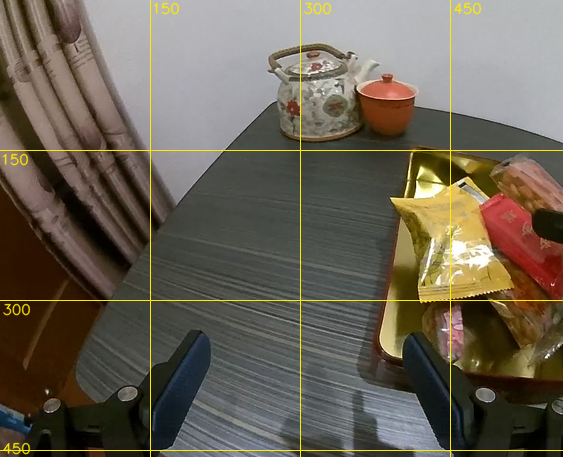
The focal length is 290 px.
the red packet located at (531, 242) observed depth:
157mm
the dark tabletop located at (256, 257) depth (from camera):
285mm
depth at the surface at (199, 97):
637mm
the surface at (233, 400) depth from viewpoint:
189mm
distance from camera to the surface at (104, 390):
207mm
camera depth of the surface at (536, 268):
143mm
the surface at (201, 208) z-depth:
357mm
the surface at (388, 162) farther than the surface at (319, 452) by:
202mm
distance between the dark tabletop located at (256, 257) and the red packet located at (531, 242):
245mm
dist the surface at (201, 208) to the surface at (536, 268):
353mm
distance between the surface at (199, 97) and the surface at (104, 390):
635mm
